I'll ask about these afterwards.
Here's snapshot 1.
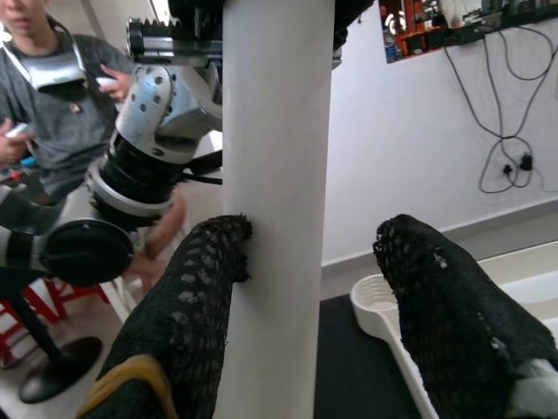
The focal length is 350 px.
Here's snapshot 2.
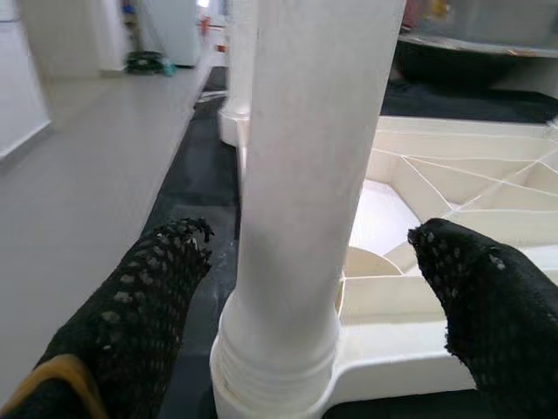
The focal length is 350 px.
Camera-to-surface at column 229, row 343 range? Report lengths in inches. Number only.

5.2

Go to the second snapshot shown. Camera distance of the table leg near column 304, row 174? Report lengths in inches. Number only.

3.8

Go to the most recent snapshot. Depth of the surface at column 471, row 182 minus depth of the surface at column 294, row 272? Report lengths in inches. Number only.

9.5

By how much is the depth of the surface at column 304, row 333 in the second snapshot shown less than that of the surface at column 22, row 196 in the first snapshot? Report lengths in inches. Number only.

6.4

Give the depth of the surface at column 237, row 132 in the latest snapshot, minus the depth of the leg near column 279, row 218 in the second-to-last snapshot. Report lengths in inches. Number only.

11.5

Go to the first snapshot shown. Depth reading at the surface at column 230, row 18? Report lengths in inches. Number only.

4.2

